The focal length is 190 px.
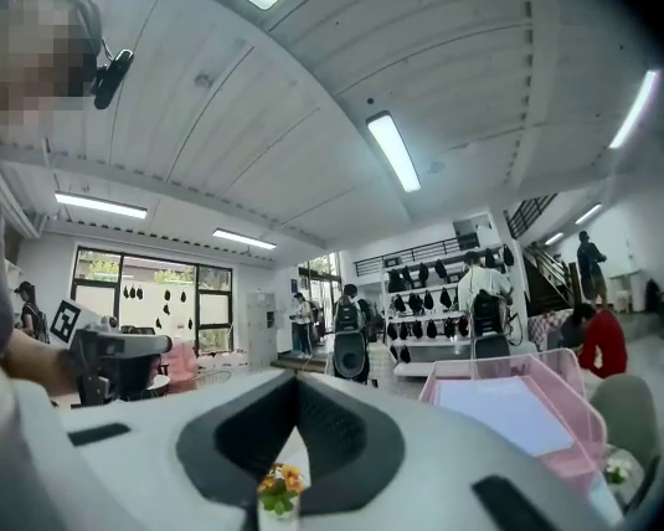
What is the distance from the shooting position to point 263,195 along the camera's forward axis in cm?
266.2

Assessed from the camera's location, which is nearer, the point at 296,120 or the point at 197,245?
the point at 296,120

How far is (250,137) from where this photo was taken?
167.1 cm

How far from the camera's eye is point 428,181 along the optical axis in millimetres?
2854

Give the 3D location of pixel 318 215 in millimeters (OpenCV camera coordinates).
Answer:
(-240, -928, 3436)

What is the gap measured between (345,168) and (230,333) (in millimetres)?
4436

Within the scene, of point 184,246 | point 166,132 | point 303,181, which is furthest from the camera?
point 184,246

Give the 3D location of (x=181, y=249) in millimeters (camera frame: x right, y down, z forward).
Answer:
(-3283, -405, 3391)

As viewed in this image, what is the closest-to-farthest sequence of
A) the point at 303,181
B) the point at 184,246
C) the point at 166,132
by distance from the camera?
the point at 166,132
the point at 303,181
the point at 184,246

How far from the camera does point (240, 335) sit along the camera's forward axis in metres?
4.137

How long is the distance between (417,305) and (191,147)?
374.3cm

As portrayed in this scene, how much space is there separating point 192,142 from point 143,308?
11.637ft

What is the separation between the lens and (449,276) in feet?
9.413

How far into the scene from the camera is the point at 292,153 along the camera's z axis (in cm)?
200.7

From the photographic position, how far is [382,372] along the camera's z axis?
2.084 m

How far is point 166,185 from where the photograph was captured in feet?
6.037

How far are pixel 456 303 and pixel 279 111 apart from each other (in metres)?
3.331

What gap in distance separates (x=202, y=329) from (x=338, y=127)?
15.286 feet

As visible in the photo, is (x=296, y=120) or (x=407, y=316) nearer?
(x=296, y=120)

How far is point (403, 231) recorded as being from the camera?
3.939m

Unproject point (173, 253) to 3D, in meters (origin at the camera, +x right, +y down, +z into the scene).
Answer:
(-3.591, -0.339, 3.416)

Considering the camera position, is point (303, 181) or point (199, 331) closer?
point (303, 181)

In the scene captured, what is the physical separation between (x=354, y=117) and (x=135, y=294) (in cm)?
486.2
